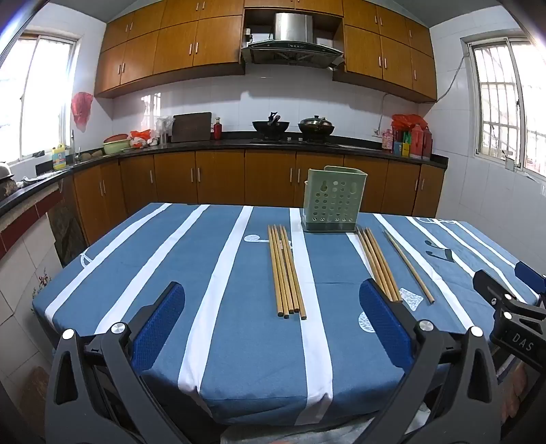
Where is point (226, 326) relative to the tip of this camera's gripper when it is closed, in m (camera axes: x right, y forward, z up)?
(-0.055, 0.100, -0.093)

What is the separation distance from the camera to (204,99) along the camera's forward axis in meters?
1.818

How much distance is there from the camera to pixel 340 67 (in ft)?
4.964

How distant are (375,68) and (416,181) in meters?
1.135

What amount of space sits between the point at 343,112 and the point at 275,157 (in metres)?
1.045

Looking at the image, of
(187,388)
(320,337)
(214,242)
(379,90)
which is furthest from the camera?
(379,90)

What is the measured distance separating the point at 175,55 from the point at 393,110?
2.328m

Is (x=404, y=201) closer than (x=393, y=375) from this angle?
No

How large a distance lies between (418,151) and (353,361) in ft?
7.327

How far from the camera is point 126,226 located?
453 mm

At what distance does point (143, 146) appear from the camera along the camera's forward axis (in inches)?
70.68

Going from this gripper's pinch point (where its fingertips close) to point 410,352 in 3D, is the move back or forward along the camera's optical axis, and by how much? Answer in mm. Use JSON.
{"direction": "back", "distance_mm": 78}

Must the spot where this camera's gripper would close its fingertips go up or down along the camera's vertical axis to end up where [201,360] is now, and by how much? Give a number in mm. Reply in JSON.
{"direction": "down", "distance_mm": 113}

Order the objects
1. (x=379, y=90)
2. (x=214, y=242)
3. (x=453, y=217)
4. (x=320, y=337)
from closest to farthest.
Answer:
(x=320, y=337), (x=214, y=242), (x=453, y=217), (x=379, y=90)

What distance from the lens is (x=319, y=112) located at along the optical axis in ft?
6.242

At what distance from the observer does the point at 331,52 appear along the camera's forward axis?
4.239 feet

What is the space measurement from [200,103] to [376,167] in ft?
5.865

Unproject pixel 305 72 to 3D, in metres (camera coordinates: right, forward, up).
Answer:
(0.340, 1.738, 1.511)

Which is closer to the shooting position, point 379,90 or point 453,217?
point 453,217

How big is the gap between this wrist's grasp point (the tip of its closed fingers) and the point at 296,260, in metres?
0.251

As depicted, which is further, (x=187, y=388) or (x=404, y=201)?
(x=404, y=201)

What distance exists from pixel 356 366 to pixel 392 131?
2415mm

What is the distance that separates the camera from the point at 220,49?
131.0 centimetres

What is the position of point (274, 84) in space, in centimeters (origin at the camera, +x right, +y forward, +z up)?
(2.1, 178.7, 136.7)

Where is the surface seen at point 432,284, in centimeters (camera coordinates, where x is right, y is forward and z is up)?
(29.6, 29.1, -11.6)

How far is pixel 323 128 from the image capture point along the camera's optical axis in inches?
64.15

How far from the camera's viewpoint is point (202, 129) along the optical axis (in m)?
1.890
